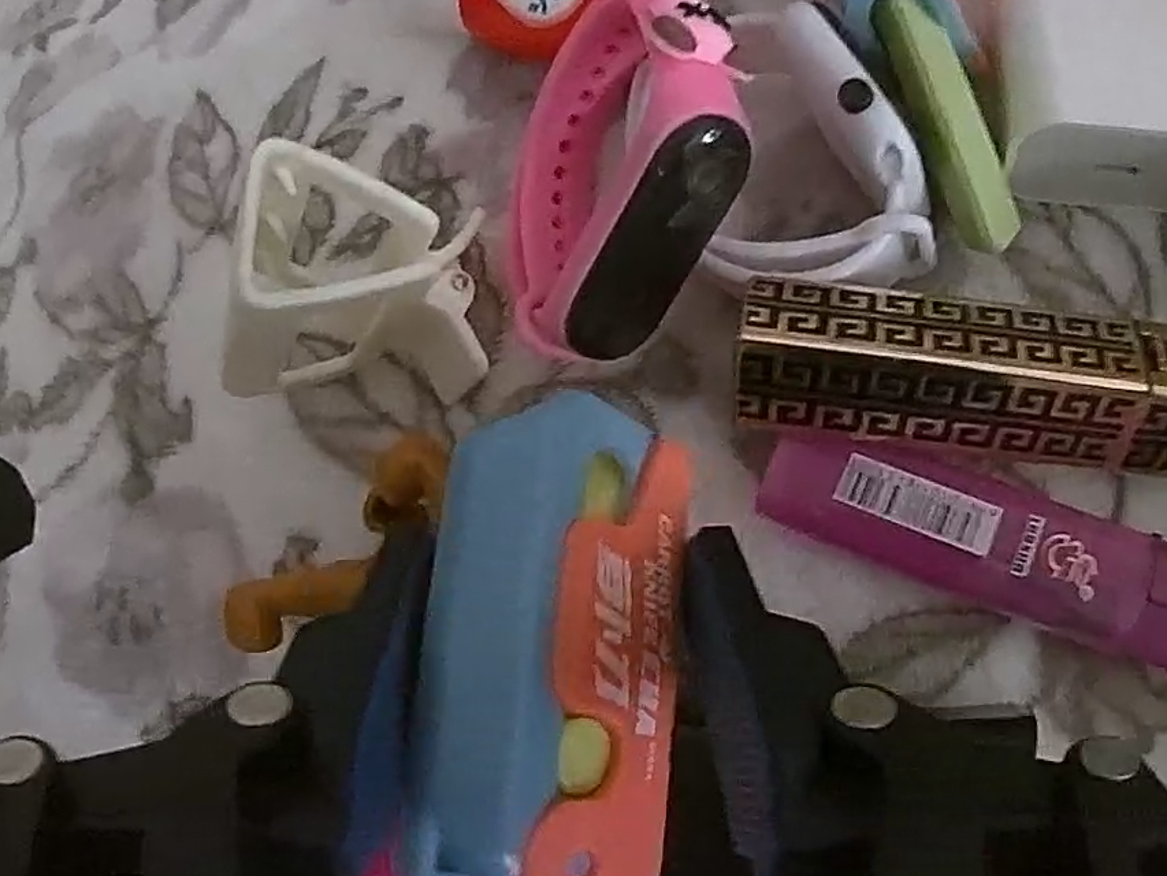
If the frame were rotated by one half-turn, where would the white clip near 401,296 sit relative to the pink watch near 599,253, left or right?

right

To slide the pink watch near 599,253 away from the white clip near 401,296, which way should I push it, right or left, from the camera's view?

right

